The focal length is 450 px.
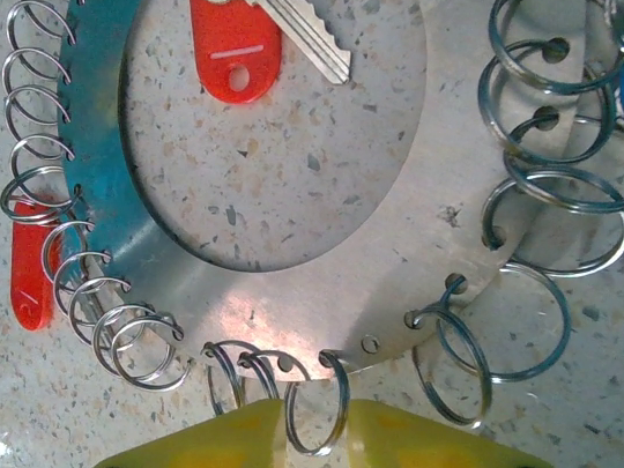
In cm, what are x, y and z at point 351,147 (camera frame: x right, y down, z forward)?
(0.9, -1.9, 10.1)

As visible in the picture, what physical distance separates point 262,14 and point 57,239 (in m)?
0.097

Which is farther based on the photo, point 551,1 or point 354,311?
point 354,311

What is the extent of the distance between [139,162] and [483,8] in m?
0.096

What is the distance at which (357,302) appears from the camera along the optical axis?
0.333 ft

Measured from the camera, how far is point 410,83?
9.4 cm

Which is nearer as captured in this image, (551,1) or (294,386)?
(551,1)

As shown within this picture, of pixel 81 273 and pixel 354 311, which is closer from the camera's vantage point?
pixel 354 311

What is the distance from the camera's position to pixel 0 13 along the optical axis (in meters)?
0.157

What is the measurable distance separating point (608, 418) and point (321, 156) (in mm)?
77

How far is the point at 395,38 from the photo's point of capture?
0.095 metres

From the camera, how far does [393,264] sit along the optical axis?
9.7 cm

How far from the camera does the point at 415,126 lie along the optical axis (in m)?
0.094

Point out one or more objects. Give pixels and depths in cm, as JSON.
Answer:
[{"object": "red-headed key", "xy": [236, 44], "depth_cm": 10.9}]

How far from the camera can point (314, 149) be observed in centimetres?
10.5

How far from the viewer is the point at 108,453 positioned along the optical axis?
0.145m

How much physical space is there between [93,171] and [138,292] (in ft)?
0.130

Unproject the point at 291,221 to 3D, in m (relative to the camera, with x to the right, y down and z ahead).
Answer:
(-0.005, -0.003, 0.109)
